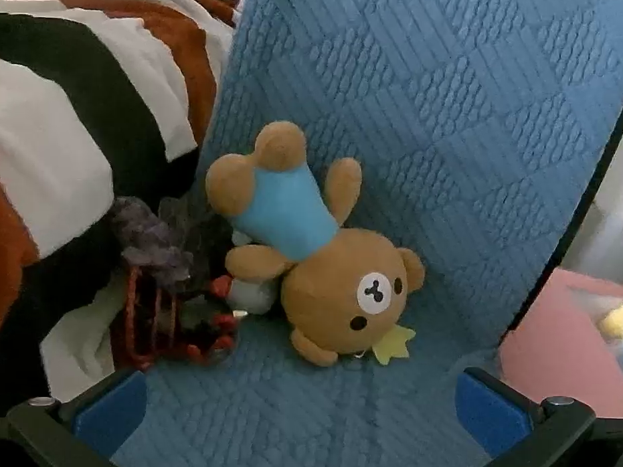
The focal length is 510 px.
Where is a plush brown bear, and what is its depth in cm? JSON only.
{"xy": [345, 289], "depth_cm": 43.3}
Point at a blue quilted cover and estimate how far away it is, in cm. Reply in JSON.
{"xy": [453, 5], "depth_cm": 38.3}
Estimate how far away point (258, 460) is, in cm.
35.3
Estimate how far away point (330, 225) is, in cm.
44.4
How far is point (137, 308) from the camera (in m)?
0.379
